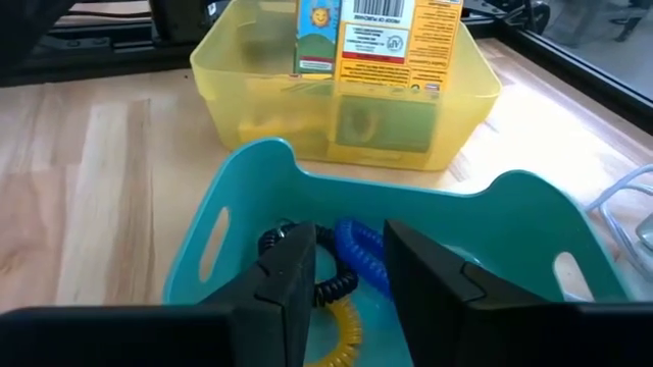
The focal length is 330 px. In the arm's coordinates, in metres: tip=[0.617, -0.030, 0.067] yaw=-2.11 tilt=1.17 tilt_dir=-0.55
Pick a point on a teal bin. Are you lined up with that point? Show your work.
Teal bin: at (531, 218)
Where the gripper would land if lowered straight down: (344, 321)
Gap right in the picture: about 0.087 m
Gap up in the picture: about 0.034 m
Picture right, in the arm's axes = (cos(yaw), sin(yaw)) = (cos(-2.11), sin(-2.11)) = (-0.513, -0.858)
Picture up, in the arm's axes = (-sin(yaw), cos(yaw)) = (0.858, -0.513)
Move = gap right * picture right + gap up * picture up = 0.087 * (-0.513, -0.858) + 0.034 * (0.858, -0.513) = (-0.015, -0.092) m
New position = tip + move = (0.617, -0.030) + (-0.015, -0.092) = (0.602, -0.122) m
Distance to move = sqrt((-0.015)^2 + (-0.092)^2) = 0.093 m
Lined up (within 0.02 m)? 0.093 >= 0.02, so no
